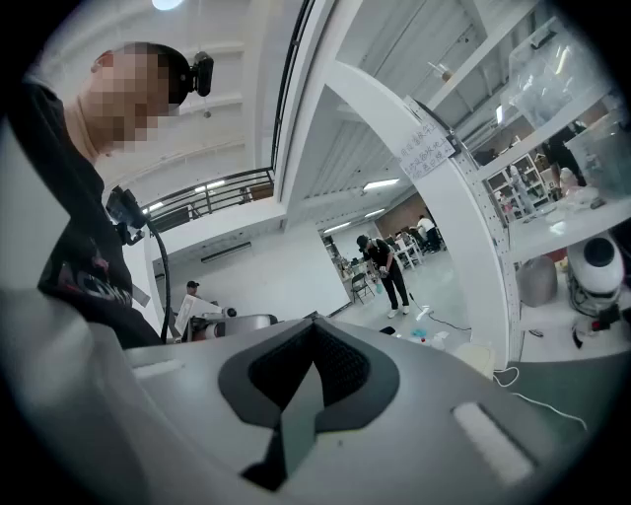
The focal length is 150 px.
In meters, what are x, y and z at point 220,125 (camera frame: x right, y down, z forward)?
(-2.661, -3.391, 3.038)

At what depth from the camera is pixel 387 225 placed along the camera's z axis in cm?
611.9

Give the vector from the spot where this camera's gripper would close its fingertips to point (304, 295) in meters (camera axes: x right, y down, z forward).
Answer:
(-0.311, 1.243, 3.806)

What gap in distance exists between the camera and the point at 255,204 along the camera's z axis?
3002 millimetres

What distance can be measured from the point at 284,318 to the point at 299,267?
1.394 meters

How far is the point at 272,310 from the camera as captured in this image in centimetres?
356.3

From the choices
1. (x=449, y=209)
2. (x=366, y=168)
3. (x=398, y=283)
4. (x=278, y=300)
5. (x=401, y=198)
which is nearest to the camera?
(x=449, y=209)

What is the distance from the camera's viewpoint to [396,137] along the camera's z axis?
685 mm

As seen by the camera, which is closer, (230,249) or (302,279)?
(230,249)

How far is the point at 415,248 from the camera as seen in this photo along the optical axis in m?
4.479

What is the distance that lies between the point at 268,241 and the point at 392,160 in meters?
3.909

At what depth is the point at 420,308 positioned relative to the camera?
7.546ft

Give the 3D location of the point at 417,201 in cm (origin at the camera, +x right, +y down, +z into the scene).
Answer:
(389.9, -175.7, 496.2)

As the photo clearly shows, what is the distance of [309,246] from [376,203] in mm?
3391

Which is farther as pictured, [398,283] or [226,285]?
[226,285]

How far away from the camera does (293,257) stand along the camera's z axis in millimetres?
4110

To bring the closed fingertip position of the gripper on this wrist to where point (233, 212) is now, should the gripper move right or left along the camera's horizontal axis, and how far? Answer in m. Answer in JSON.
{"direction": "left", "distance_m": 1.704}

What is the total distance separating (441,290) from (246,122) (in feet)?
20.041

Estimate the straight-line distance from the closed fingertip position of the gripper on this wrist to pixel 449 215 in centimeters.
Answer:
88.8

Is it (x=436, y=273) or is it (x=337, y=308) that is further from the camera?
(x=337, y=308)

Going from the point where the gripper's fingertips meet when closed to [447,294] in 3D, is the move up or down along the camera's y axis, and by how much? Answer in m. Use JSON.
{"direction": "down", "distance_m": 0.812}

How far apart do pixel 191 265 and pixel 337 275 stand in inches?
158.98

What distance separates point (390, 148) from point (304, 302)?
3818 millimetres

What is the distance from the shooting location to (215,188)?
2898mm

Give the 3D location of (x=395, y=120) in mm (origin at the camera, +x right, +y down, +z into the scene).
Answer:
(456, -723, 638)

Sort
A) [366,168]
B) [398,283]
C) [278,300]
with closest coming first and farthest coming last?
1. [398,283]
2. [366,168]
3. [278,300]

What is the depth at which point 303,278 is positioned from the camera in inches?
158.75
